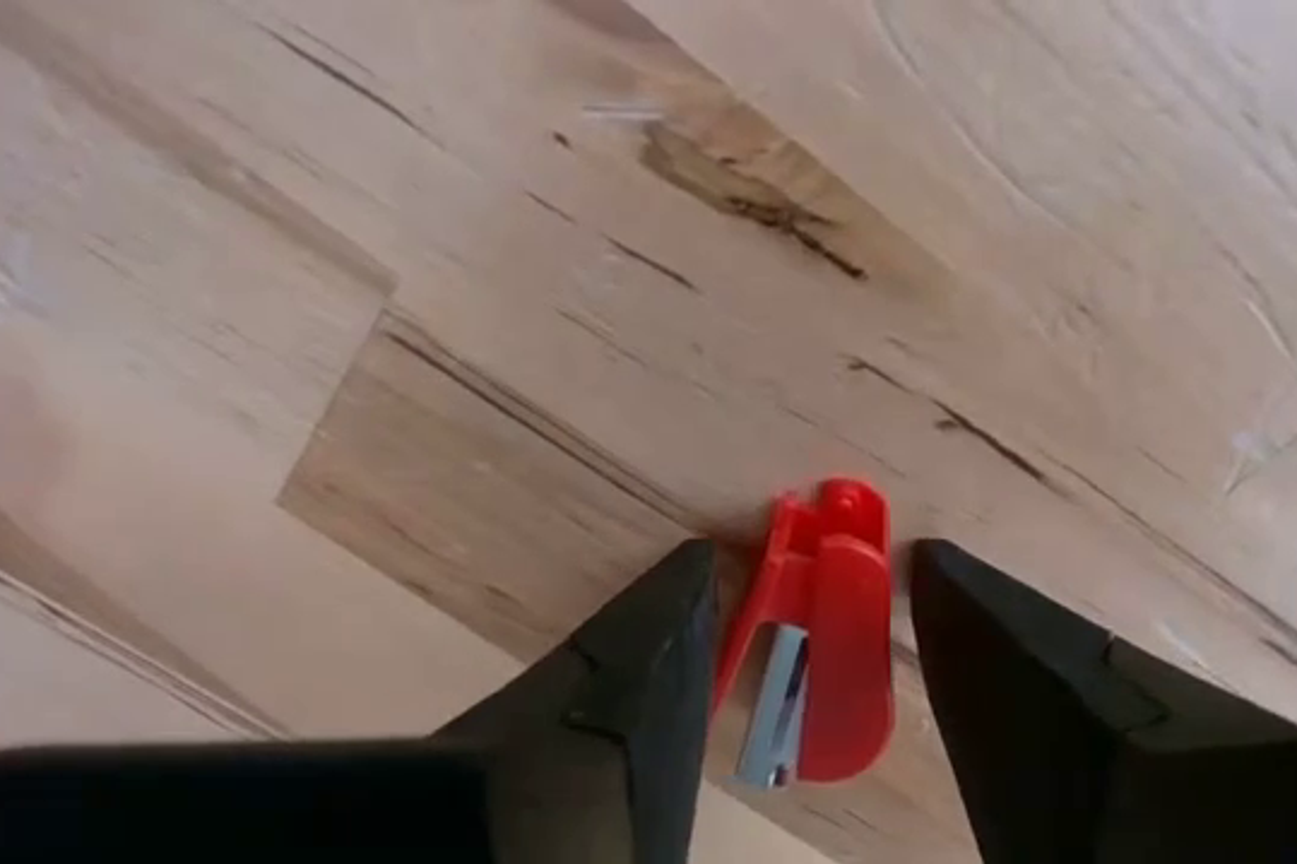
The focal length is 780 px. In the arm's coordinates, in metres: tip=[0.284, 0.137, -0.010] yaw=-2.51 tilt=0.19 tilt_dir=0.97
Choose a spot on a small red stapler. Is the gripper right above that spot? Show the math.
Small red stapler: at (821, 638)
Spot straight below the gripper: (824, 565)
Error right in the image ~ 0.001 m
Error up in the image ~ -0.002 m
Image right, in the arm's axes = (cos(yaw), sin(yaw)) = (cos(-2.51), sin(-2.51)) = (-0.807, -0.590)
Image up, in the arm's axes = (-sin(yaw), cos(yaw)) = (0.590, -0.807)
Move = error right * image right + error up * image up = 0.001 * (-0.807, -0.590) + (-0.002) * (0.590, -0.807) = (-0.002, 0.001) m
New position = tip + move = (0.284, 0.137) + (-0.002, 0.001) = (0.282, 0.138) m
Length of the move = sqrt((-0.002)**2 + 0.001**2) = 0.002 m
Lined up (within 0.02 m)? 0.002 < 0.02, so yes
